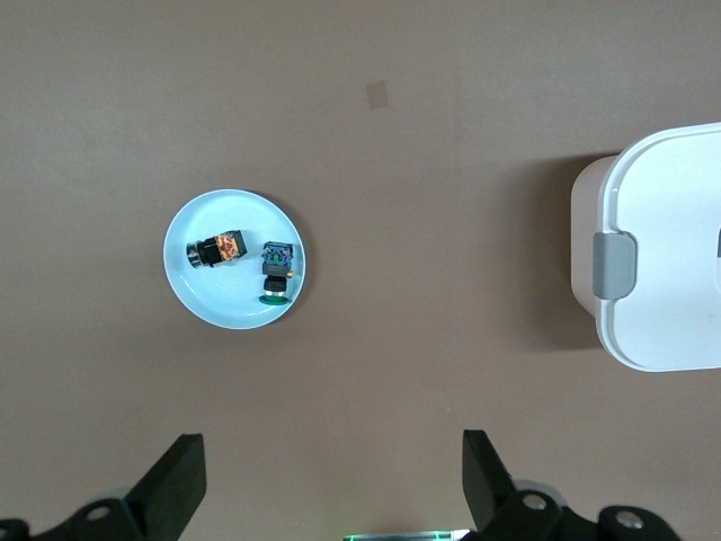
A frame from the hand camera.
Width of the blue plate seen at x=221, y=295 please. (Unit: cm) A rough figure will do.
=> Around 18 cm.
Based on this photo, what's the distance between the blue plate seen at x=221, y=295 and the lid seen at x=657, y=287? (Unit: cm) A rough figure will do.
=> Around 50 cm.
